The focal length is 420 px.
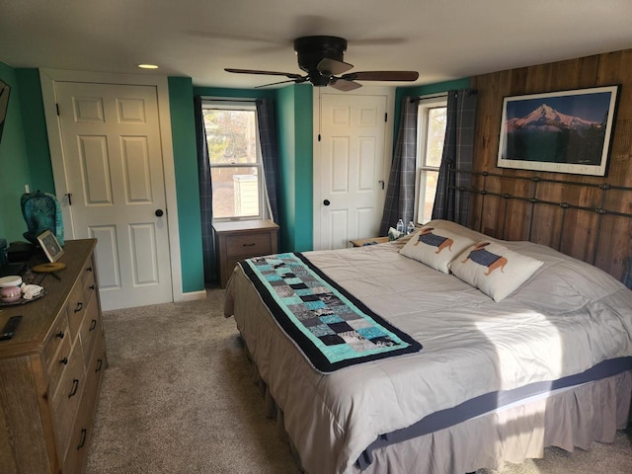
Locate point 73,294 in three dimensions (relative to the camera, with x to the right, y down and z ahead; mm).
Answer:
(-1215, 290, 2113)

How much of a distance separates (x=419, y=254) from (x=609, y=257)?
48.9 inches

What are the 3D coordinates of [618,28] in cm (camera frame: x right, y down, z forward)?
(145, -100, 202)

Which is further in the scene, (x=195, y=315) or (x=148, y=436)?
(x=195, y=315)

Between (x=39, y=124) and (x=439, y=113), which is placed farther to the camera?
(x=439, y=113)

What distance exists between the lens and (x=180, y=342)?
3482 mm

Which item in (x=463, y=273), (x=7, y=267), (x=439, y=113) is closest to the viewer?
(x=7, y=267)

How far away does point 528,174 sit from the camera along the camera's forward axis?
10.3 feet

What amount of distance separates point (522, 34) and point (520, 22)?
24 centimetres

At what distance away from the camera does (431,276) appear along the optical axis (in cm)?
301

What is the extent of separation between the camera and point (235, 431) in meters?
2.44

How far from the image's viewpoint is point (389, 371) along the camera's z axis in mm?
1805

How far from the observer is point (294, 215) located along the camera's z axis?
4.60m

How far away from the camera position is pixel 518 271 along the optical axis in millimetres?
2602

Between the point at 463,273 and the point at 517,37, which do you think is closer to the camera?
the point at 517,37

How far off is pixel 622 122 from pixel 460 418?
2.00 metres

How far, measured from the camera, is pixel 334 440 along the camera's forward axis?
5.59ft

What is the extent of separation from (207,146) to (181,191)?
2.52 feet

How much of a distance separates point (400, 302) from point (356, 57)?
5.41 ft

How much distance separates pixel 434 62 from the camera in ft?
9.88

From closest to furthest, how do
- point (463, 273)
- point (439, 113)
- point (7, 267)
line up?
point (7, 267) → point (463, 273) → point (439, 113)

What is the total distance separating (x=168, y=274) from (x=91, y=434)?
2.04 metres

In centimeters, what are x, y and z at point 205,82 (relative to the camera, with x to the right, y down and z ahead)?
(-109, -153, 417)
